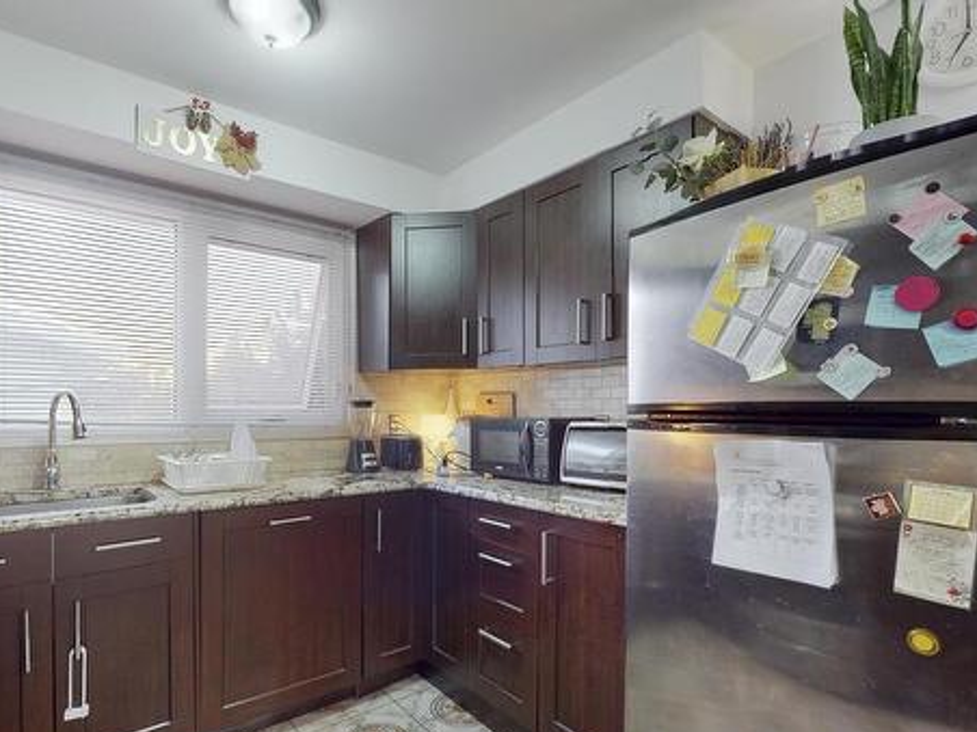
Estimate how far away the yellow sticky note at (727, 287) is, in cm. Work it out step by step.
Edge pixels: (726, 266), (725, 306)
Real size ~ 8.2 cm
Size in the image = sqrt((726 - 725)**2 + (306 - 266)**2) = 40 px
Focal length ~ 550 px
Distance = focal length * real size / size in the image = 550 * 8.2 / 40 = 112.8 cm
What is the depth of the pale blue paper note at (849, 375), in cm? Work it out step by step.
Edge pixels: (817, 377), (890, 368)
Real size ~ 12.8 cm
Size in the image = sqrt((890 - 817)**2 + (377 - 368)**2) = 74 px
Distance = focal length * real size / size in the image = 550 * 12.8 / 74 = 95.1 cm
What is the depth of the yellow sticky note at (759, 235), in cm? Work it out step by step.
Edge pixels: (739, 233), (774, 233)
Real size ~ 6.9 cm
Size in the image = 774 - 739 = 35 px
Distance = focal length * real size / size in the image = 550 * 6.9 / 35 = 108.4 cm
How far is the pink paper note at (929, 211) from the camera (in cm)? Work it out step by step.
Edge pixels: (902, 234), (951, 196)
Real size ~ 9.8 cm
Size in the image = sqrt((951 - 902)**2 + (234 - 196)**2) = 62 px
Distance = focal length * real size / size in the image = 550 * 9.8 / 62 = 86.9 cm
